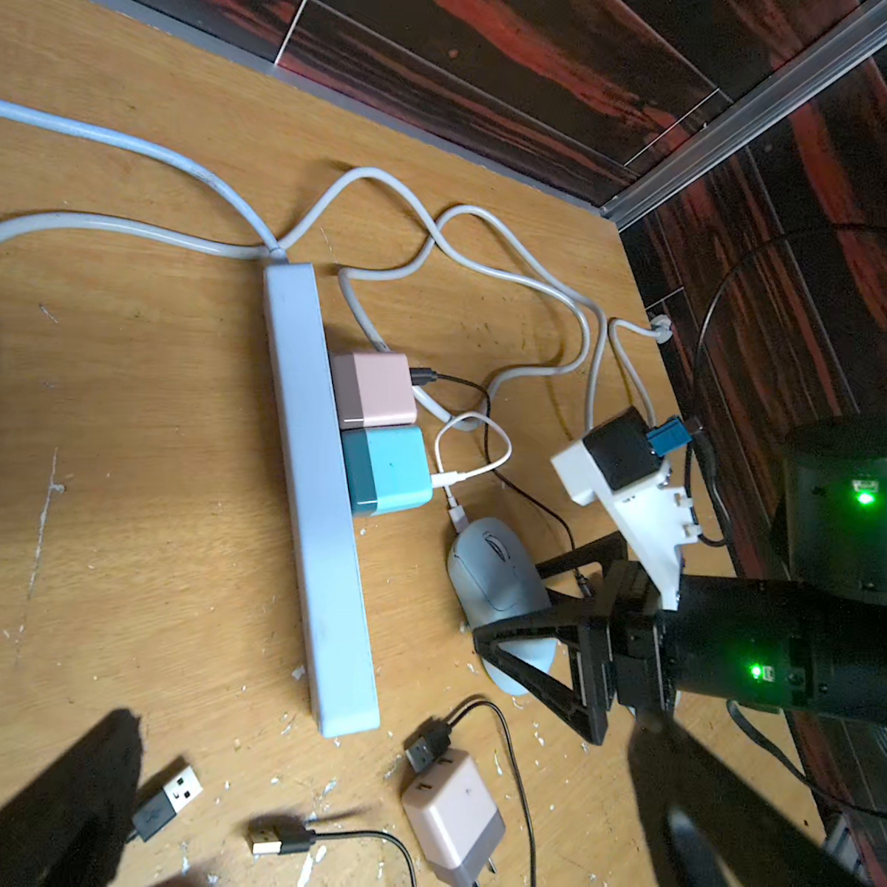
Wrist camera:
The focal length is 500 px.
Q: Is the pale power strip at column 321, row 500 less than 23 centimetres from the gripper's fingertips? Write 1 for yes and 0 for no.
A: 1
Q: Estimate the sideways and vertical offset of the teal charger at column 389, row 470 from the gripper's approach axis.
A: right by 0.7 centimetres, down by 3.6 centimetres
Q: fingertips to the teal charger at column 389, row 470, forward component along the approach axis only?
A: 16.0 centimetres
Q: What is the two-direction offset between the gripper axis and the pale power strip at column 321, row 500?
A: left by 2.5 centimetres, down by 4.1 centimetres
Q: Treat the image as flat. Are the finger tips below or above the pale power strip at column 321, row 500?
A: below
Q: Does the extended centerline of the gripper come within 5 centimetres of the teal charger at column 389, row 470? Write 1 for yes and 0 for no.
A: 1
